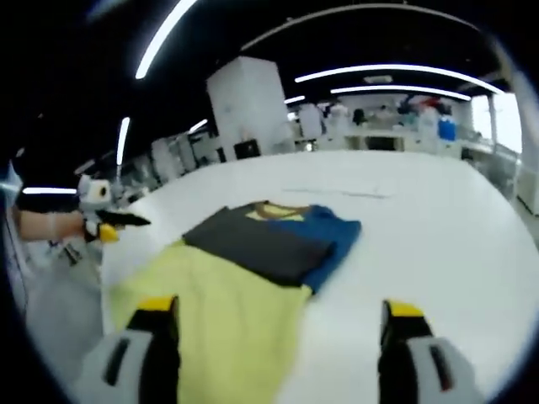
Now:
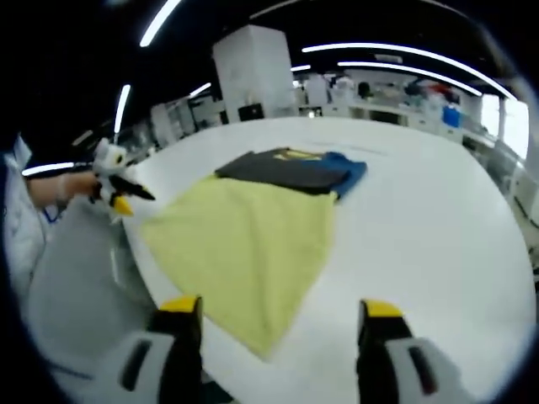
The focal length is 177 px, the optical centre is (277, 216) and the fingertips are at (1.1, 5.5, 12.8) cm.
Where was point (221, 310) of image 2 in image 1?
out of view
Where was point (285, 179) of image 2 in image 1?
[250, 259]
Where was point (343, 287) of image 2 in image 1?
out of view
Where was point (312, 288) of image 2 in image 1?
out of view
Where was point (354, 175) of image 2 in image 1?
[340, 246]
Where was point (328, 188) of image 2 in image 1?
[301, 277]
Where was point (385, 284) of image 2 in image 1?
out of view
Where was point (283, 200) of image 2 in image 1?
[246, 292]
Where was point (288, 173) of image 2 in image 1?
[256, 248]
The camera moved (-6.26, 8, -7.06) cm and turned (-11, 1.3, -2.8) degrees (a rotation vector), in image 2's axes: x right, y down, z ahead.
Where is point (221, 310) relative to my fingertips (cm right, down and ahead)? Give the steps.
In image 1: out of view, so can't triangulate
Estimated depth ≈ 15.5 cm
Right of the camera ≈ -5.7 cm
Down from the camera ≈ 9.6 cm
From the fingertips = (right, down, depth) − fingertips = (-5.7, 9.6, 15.5) − (1.1, 5.5, 12.8) = (-6.8, 4.1, 2.7) cm
Would the fingertips close on that exact spot? no
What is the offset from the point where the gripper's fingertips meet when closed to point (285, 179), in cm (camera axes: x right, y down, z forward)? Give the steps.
In image 1: (250, 259)
Lens distortion: small
Corrected for the turn = (250, 259) rotated by (11, -1.3, 2.8) degrees = (245, 223)
Disparity in y = 223 − 179 = 44 px
Pixels from centre = 223 − 216 = 7 px
Depth = (focal length × move down − pixels from centre × move ahead) ÷ disparity = (177 × 8 − 7 × (-7.06)) ÷ 44 = (1416 − (-49.42)) ÷ 44 = 1465.42 ÷ 44 = 33.3 cm
Right of the camera = (x − centre x) × depth ÷ focal length = (285 − 277) × 33.3 ÷ 177 = 1.5 cm
Down from the camera = (y − centre y) × depth ÷ focal length = (179 − 216) × 33.3 ÷ 177 = -7.0 cm
From the fingertips = (right, down, depth) − fingertips = (1.5, -7.0, 33.3) − (1.1, 5.5, 12.8) = (0.4, -12.5, 20.5) cm
Would the fingertips close on that exact spot? no
